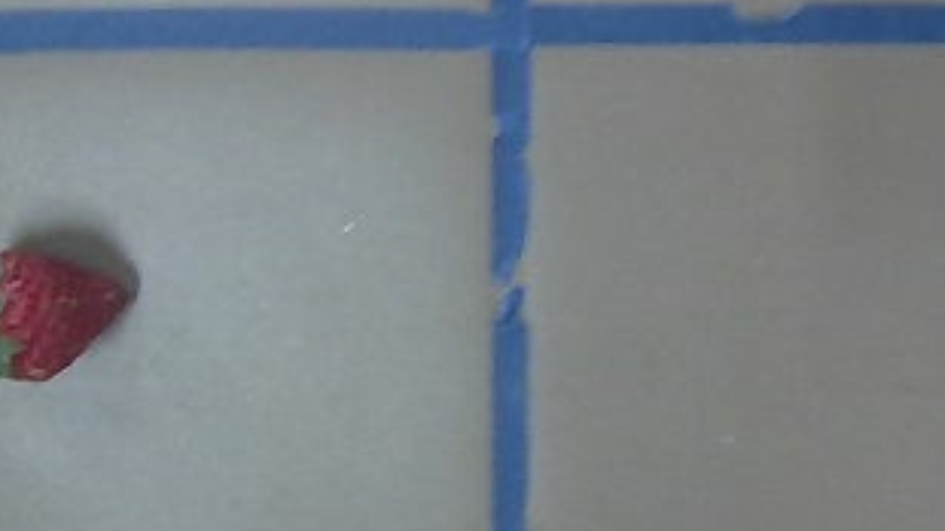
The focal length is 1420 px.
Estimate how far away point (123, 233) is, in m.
0.37
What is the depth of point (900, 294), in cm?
37.6
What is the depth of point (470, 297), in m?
0.37
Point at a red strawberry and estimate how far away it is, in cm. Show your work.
Position in the image: (35, 309)
Edges: (42, 254), (42, 379)
Apparent size = 379 - 254 = 125 px
True size ≈ 3.1 cm
Distance = focal length × true size / apparent size = 1420 × 3.1 / 125 = 35.2 cm
